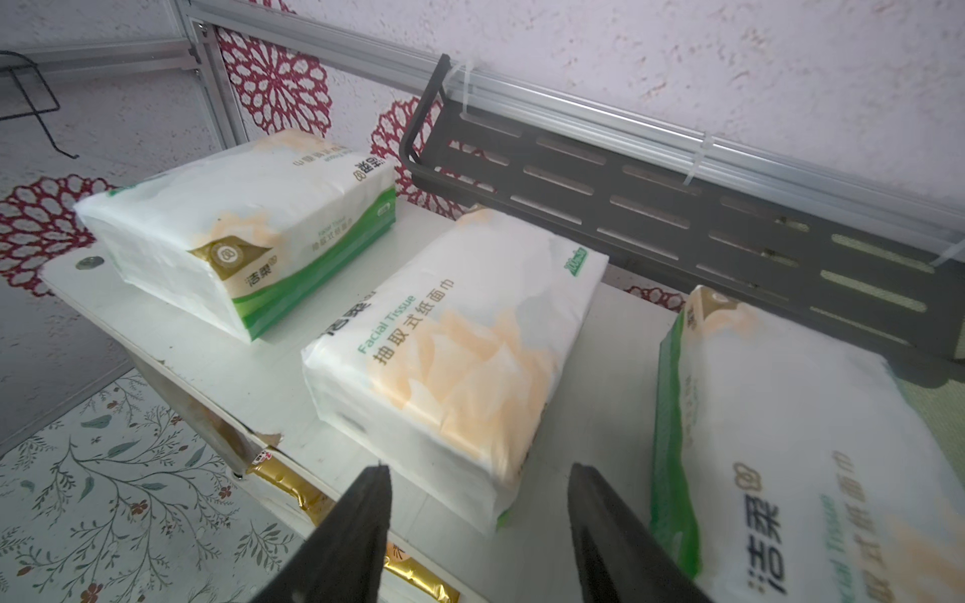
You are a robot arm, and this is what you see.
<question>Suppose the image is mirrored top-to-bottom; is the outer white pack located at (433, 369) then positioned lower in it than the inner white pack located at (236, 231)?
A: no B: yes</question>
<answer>A</answer>
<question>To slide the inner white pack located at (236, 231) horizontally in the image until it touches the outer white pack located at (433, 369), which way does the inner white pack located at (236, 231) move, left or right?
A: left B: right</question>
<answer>B</answer>
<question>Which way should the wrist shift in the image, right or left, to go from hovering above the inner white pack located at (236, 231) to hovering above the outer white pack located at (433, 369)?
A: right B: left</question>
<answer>A</answer>
